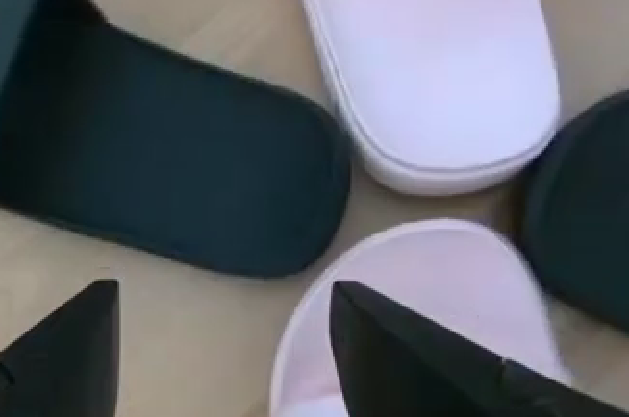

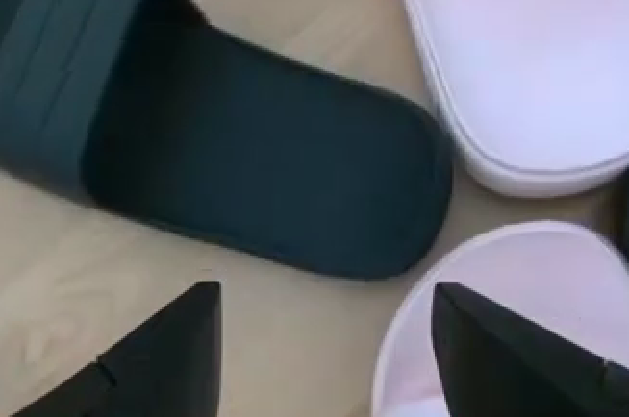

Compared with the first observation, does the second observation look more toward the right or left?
left
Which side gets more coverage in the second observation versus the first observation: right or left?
left
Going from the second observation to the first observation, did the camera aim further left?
no
